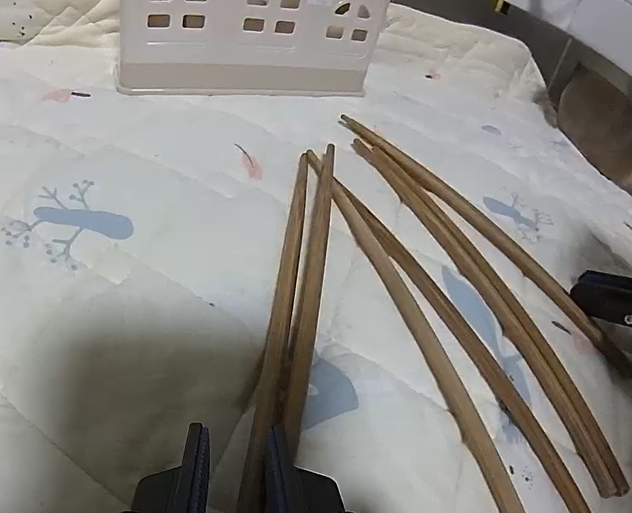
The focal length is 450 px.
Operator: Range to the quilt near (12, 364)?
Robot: ~12.2 centimetres
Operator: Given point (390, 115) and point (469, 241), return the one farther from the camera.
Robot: point (390, 115)
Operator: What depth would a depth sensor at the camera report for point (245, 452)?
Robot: ~12.6 centimetres
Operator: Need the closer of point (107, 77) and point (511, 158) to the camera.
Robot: point (107, 77)
